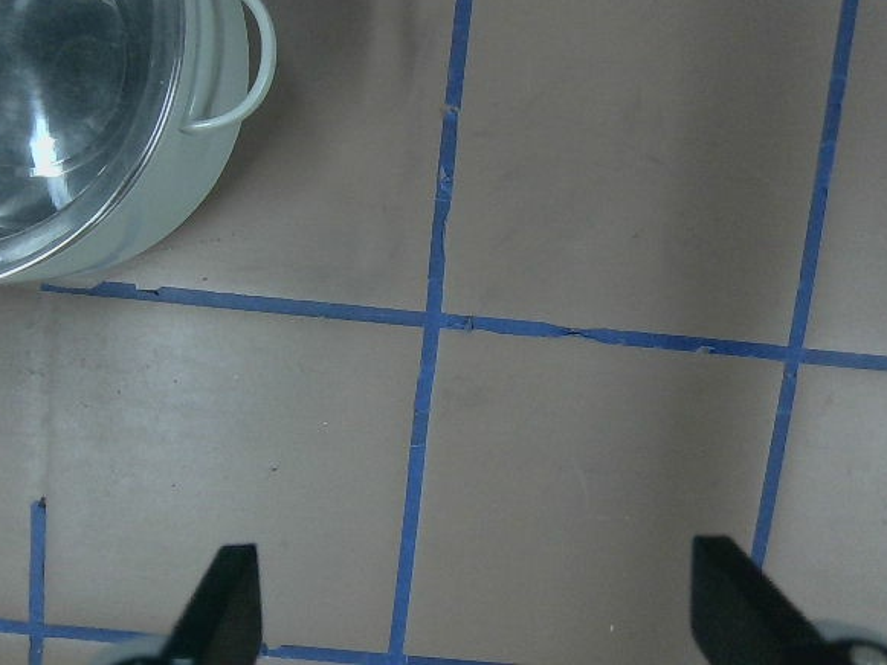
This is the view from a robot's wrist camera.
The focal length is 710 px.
Align with the pot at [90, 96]: left or right?
left
From the camera, how far is the pot?
38.9 cm
Vertically, in the gripper's view, how far is the pot from the jaws' center line?
14.3 cm up
